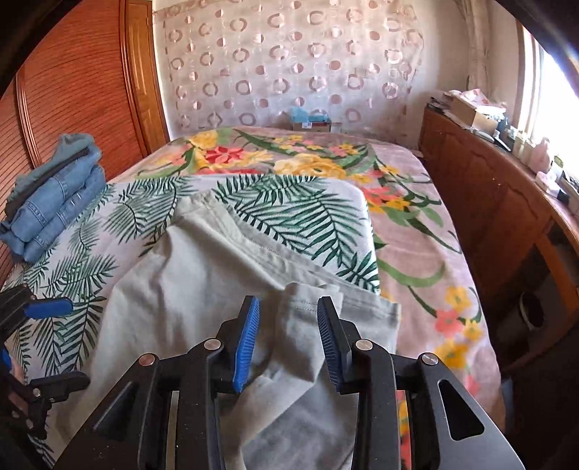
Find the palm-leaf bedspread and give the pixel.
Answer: [290, 203]
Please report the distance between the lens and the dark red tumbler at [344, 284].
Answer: I can't find the dark red tumbler in this picture.
